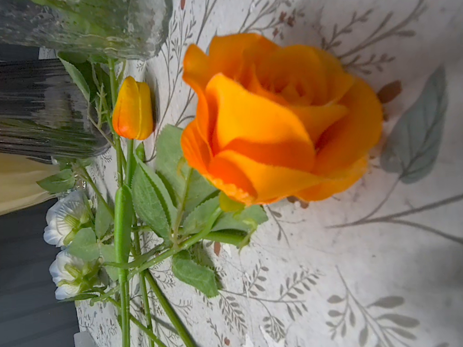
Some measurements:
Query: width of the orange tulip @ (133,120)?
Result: 2.9 cm
